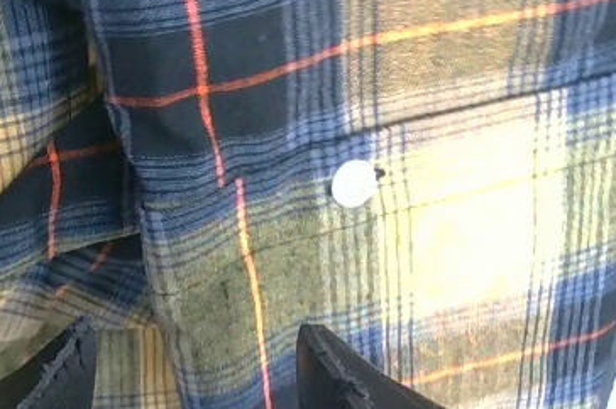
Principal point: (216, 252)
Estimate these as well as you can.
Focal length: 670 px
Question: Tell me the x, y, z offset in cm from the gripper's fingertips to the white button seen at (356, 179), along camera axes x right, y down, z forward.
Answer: (4.1, -3.8, 2.9)

